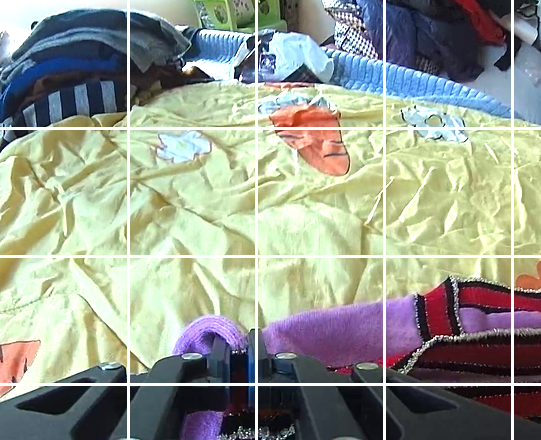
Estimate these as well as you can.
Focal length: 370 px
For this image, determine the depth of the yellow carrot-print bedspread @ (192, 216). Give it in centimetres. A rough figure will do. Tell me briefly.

Roughly 30 cm.

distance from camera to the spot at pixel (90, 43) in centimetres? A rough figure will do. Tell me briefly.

Roughly 44 cm.

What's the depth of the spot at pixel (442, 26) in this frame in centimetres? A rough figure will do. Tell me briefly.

That's 111 cm.

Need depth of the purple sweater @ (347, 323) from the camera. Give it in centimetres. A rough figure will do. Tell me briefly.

21 cm or so.

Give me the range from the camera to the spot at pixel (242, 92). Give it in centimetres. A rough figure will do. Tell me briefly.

53 cm, roughly.

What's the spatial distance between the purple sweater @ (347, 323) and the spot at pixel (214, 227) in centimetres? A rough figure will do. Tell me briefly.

13 cm

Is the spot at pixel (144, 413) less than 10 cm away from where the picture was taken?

Yes

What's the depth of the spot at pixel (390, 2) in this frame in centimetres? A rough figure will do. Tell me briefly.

Approximately 120 cm.

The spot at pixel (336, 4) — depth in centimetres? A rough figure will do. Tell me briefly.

About 130 cm.

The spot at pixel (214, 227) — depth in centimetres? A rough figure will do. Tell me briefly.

28 cm from the camera.

